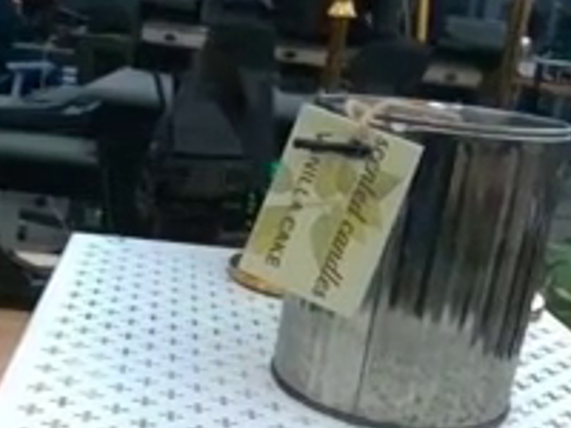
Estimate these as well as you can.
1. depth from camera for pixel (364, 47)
Pixel (364, 47) is at a depth of 46.2 cm.
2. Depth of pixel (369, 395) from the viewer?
Pixel (369, 395) sits 27.4 cm from the camera.
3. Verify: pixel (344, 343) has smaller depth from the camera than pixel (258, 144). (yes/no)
yes
